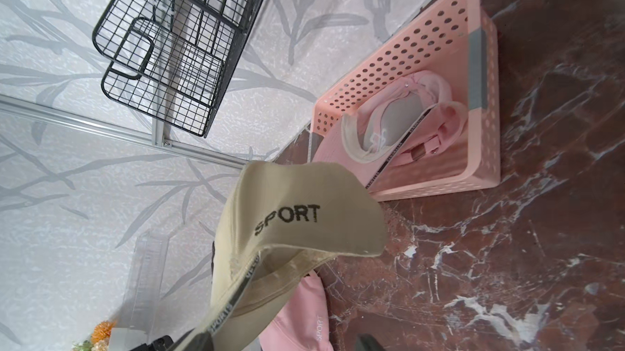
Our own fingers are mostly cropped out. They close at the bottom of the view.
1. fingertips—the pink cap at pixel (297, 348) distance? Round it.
39 cm
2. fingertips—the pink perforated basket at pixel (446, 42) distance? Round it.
42 cm
